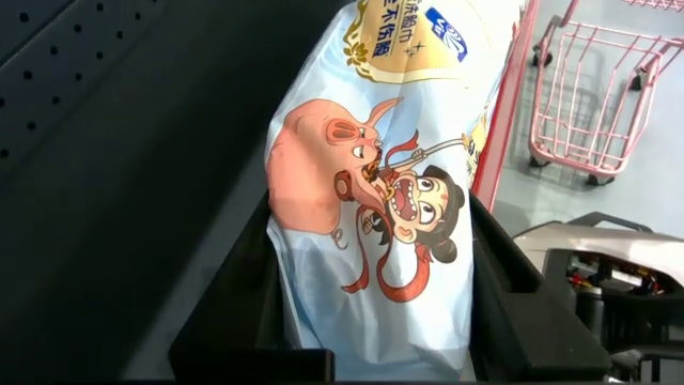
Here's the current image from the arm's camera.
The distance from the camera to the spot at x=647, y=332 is 30.7 in.
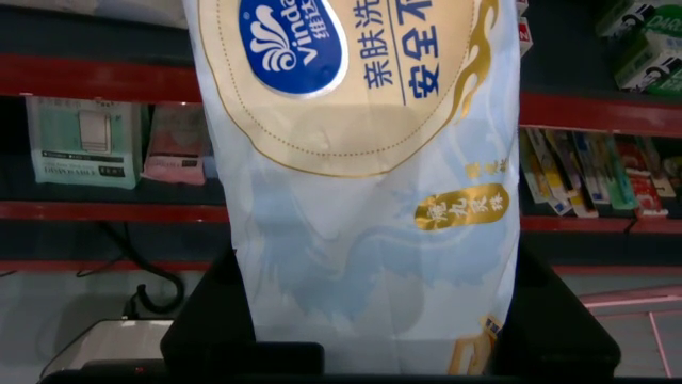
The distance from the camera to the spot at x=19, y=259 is 37.9 in.
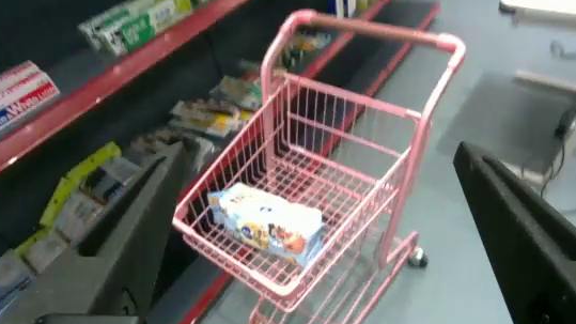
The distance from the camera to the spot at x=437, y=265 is 50.3 in.
